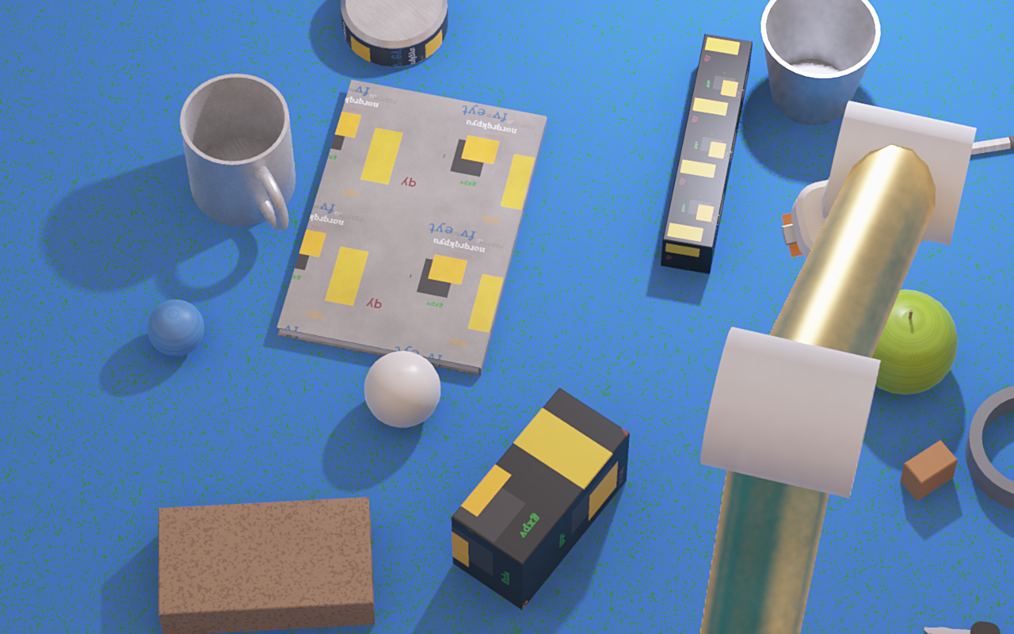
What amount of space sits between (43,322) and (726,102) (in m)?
0.554

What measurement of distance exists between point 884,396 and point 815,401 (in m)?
0.807

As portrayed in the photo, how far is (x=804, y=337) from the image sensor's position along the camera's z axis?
1.622 m

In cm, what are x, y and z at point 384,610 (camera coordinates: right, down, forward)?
(-8.9, 21.2, 228.0)

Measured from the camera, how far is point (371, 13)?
98.39 inches

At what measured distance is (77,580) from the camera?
229.2 cm

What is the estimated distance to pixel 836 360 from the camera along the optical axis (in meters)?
1.587

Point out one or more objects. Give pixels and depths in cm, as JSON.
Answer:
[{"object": "box", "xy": [539, 498], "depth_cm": 223.8}, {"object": "mug", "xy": [239, 150], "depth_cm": 247.2}]

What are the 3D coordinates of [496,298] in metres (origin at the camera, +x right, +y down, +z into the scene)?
(-0.008, -0.014, 2.395)

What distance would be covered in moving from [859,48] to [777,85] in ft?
0.240

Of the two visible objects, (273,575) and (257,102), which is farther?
(257,102)

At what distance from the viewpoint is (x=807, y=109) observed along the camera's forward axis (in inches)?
96.94

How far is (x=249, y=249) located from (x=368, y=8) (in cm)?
22.4

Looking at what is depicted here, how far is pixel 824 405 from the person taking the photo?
1.570m

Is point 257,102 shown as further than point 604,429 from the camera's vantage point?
Yes

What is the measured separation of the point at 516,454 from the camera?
2255mm

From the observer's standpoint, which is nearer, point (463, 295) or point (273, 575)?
point (273, 575)

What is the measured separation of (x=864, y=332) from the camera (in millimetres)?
1660
